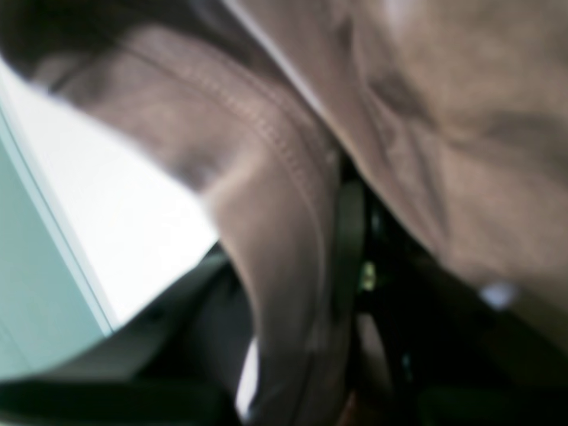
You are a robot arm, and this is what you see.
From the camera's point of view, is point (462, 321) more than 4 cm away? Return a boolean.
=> true
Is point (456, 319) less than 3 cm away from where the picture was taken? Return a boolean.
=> false
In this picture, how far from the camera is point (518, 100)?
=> 6.5 cm
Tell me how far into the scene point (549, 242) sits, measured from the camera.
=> 7.2 cm
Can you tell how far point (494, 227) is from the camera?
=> 7.2 cm
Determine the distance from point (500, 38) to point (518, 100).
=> 1.3 cm
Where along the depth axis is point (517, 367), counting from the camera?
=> 4.8 cm
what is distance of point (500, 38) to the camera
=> 6.3 cm
